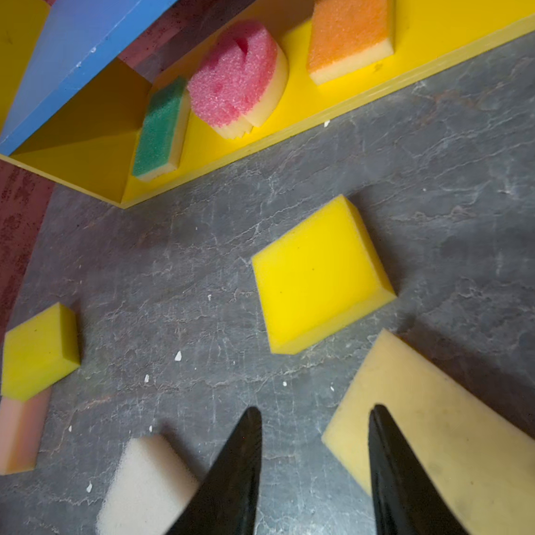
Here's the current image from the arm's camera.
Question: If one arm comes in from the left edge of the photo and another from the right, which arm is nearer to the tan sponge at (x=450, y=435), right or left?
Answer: right

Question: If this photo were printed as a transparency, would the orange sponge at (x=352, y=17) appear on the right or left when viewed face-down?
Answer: left

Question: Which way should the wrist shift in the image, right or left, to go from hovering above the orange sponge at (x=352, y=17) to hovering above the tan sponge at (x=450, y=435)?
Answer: right

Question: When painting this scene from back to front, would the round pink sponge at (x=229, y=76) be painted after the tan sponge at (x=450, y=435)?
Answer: no

